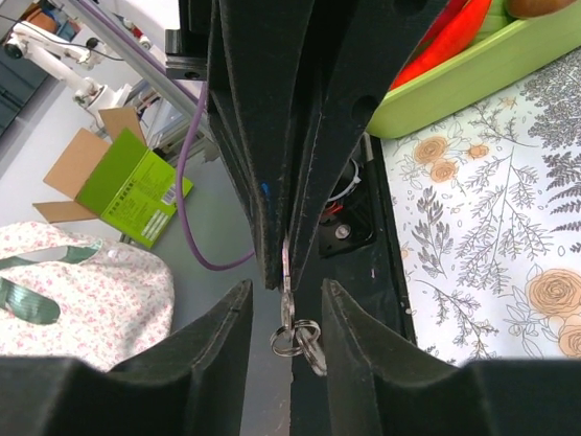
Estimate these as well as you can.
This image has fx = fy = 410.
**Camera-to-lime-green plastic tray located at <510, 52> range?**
Somewhere near 15.9 in.

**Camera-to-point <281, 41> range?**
Somewhere near 4.0 in.

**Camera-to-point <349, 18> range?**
Somewhere near 3.9 in.

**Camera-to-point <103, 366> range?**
Somewhere near 20.4 in.

